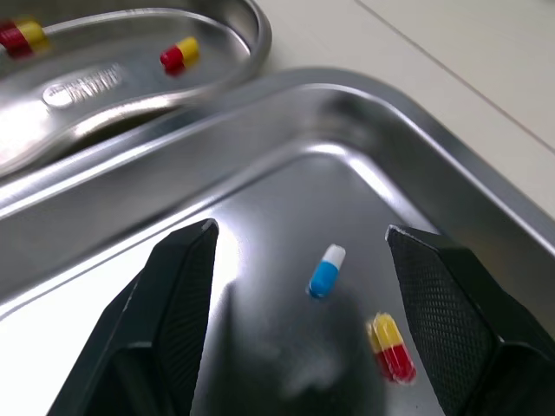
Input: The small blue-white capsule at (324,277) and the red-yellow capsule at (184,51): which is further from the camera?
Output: The red-yellow capsule is more distant.
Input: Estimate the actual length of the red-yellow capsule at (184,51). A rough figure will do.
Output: 1 inch or so.
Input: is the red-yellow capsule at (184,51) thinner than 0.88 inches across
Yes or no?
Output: yes
